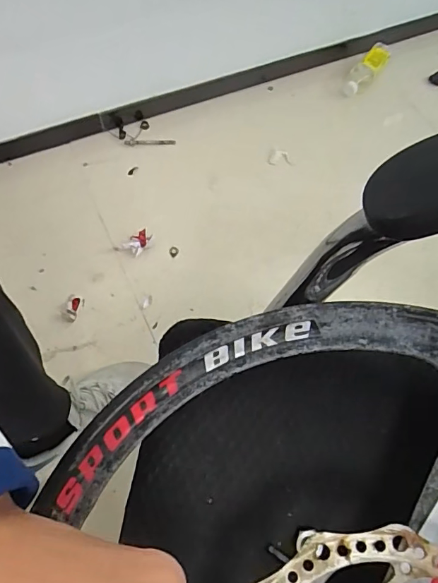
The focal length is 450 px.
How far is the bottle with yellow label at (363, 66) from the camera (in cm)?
107.7
